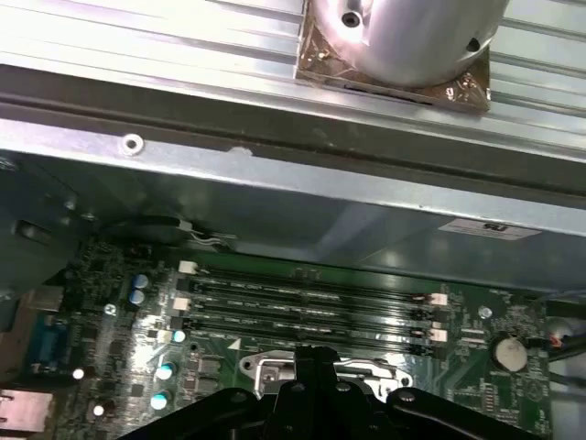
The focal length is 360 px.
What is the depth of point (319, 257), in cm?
20.8
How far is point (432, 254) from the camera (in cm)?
17.2
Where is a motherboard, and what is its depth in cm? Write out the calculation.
Location: (159, 327)
Edge pixels: (32, 339), (544, 339)
Size in pixels = 544 - 32 = 512 px
Physical size ≈ 29.6 cm
Depth = focal length * physical size / size in pixels = 360 * 29.6 / 512 = 20.8 cm
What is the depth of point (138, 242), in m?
0.217
